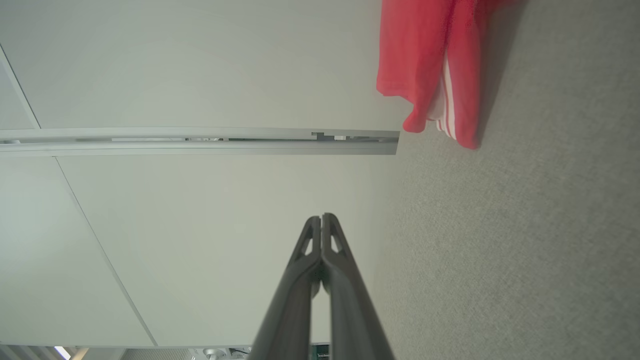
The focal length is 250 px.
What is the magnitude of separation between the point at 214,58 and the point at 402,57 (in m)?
0.56

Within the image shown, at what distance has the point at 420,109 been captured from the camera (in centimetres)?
20.4

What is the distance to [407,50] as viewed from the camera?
210mm

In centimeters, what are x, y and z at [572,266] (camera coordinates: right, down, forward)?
(13.3, 3.6, 12.5)

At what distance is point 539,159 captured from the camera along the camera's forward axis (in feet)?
0.48

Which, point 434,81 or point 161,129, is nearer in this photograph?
point 434,81

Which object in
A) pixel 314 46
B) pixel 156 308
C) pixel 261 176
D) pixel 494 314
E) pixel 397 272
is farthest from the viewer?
pixel 156 308

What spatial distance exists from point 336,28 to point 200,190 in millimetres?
575

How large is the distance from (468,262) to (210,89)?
0.69 metres

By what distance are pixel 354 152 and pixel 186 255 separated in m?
0.66

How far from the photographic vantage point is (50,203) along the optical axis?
2.451 feet

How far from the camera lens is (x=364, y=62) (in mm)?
599

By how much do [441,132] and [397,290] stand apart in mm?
250

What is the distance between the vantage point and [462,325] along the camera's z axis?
0.21 meters

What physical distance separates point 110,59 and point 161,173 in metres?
0.31

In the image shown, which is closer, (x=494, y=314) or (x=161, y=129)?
(x=494, y=314)

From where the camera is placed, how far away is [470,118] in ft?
0.62

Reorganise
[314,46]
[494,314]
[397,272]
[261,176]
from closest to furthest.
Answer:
[494,314]
[397,272]
[314,46]
[261,176]

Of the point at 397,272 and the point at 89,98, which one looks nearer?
the point at 397,272

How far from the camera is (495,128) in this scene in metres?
0.18

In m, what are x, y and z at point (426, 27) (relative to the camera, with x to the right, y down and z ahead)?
(0.079, -0.127, 0.181)

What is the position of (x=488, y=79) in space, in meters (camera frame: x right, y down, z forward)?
(0.133, -0.094, 0.192)

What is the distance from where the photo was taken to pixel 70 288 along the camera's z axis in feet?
2.89
